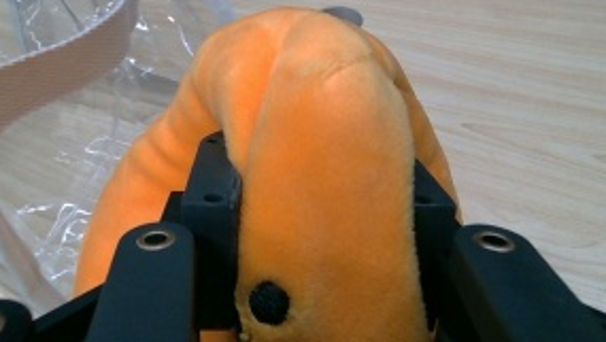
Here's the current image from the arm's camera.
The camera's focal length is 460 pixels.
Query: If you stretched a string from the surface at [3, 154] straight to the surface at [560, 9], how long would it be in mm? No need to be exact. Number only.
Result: 456
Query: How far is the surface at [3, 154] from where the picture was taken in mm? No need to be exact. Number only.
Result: 344
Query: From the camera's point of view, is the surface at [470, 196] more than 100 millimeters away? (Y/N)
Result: Y
